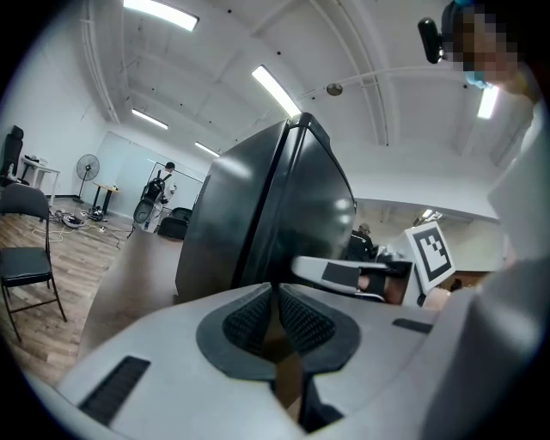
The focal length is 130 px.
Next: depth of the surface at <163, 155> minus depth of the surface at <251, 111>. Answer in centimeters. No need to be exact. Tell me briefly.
The gap is 55 cm.
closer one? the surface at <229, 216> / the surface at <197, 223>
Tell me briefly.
The surface at <229, 216> is closest.
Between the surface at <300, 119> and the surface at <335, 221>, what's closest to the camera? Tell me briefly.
That's the surface at <300, 119>.
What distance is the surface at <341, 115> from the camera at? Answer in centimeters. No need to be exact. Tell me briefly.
About 209 cm from the camera.
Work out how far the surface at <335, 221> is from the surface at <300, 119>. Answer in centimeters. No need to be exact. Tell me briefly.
Roughly 20 cm in a straight line.
